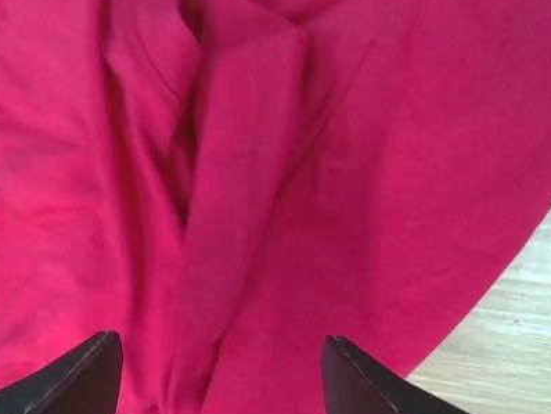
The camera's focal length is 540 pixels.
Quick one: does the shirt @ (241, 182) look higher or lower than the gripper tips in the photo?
The shirt @ (241, 182) is higher in the photo.
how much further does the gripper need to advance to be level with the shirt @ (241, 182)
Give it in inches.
About 2.6 inches, forward only.
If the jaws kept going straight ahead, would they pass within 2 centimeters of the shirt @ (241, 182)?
yes
